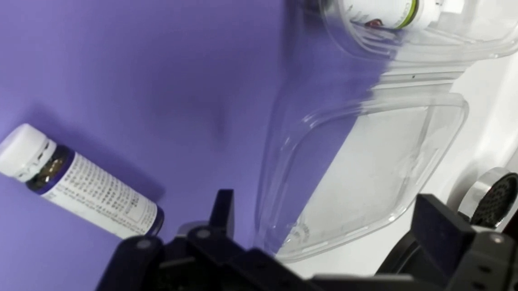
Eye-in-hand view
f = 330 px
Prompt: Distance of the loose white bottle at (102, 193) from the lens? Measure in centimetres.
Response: Estimated at 15.5 cm.

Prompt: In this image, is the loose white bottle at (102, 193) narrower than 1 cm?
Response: No.

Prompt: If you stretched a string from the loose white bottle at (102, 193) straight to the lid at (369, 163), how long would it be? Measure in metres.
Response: Roughly 0.215 m.

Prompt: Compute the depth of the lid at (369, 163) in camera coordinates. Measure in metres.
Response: That's 0.289 m.

